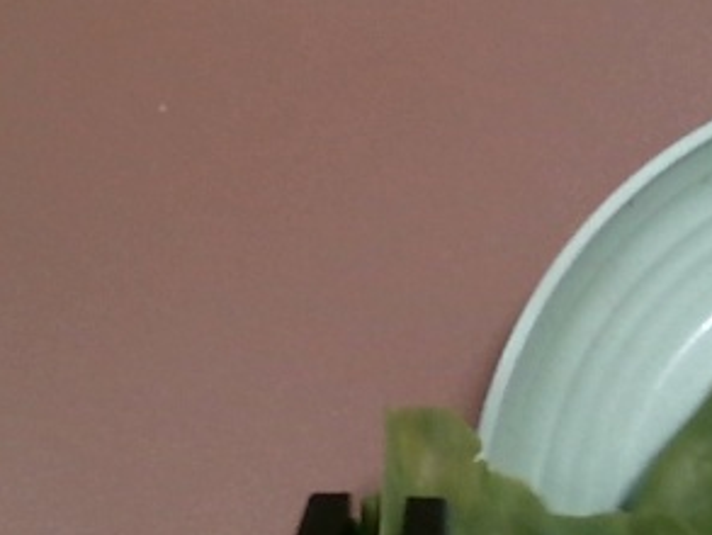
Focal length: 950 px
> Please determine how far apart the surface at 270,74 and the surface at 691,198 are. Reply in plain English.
Going straight from the surface at 270,74 to the surface at 691,198 covers 11.0 cm.
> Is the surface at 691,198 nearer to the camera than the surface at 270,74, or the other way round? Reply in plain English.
Of the surface at 270,74 and the surface at 691,198, nearest the camera position is the surface at 691,198.
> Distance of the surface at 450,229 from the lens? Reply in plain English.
The surface at 450,229 appears at a camera distance of 22.1 cm.
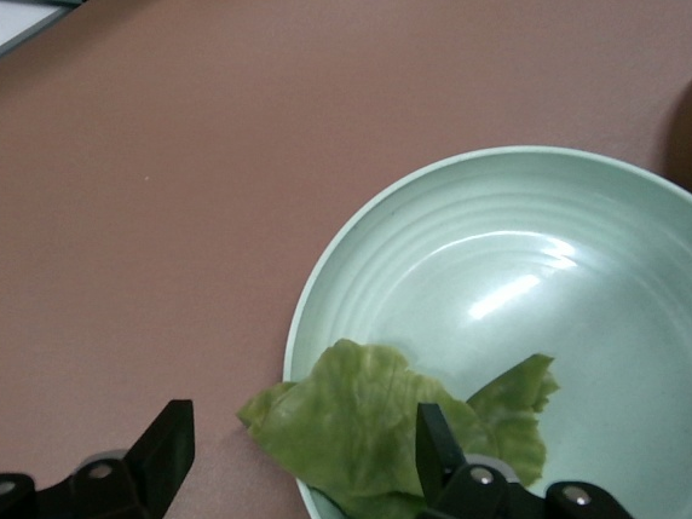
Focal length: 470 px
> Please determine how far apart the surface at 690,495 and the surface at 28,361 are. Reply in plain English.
Going straight from the surface at 690,495 to the surface at 28,361 covers 28.9 cm.
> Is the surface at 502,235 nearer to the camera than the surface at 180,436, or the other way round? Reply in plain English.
Of the surface at 180,436 and the surface at 502,235, nearest the camera position is the surface at 180,436.
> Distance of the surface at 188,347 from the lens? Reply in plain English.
The surface at 188,347 appears at a camera distance of 21.8 cm.
